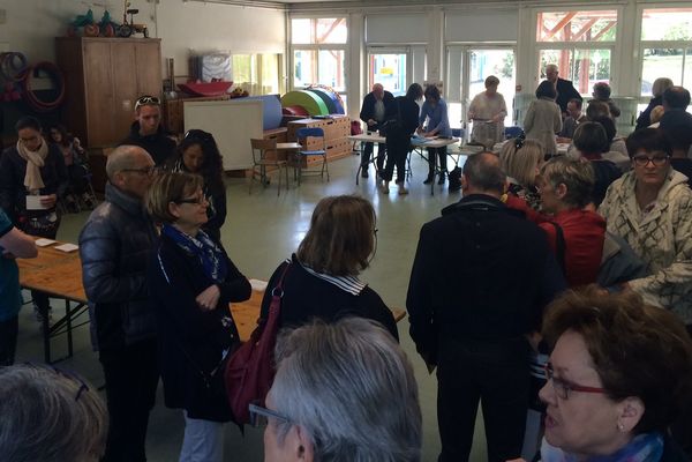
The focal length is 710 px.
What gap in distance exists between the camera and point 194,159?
12.9ft

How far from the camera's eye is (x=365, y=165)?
11.8 metres

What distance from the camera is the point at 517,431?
2.77m

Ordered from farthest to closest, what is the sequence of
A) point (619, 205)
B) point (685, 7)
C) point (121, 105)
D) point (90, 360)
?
point (685, 7)
point (121, 105)
point (90, 360)
point (619, 205)

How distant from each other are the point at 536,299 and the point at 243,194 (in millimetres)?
8142

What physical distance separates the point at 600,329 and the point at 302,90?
526 inches

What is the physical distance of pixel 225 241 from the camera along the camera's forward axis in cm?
771

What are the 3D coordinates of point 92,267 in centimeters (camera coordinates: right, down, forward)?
(-101, 14, 284)

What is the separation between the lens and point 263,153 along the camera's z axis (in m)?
11.4

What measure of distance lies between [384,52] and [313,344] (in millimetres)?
15232

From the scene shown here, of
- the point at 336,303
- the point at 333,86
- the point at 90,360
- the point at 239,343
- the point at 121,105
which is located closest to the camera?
the point at 336,303

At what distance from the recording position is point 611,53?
13.8 meters

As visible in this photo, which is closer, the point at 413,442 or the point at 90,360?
the point at 413,442

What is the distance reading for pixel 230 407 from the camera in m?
2.63

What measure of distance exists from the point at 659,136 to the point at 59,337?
4027 millimetres

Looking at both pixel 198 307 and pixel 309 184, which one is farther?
pixel 309 184

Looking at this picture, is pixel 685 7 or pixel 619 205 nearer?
pixel 619 205

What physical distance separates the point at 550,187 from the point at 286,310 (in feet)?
3.96

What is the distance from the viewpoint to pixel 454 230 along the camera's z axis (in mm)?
2639

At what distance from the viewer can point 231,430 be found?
379cm

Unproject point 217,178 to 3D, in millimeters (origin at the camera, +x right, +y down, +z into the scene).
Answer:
(-723, -295, 4012)

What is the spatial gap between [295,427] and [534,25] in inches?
560

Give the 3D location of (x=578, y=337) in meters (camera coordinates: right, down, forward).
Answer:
(0.52, 0.24, 1.59)
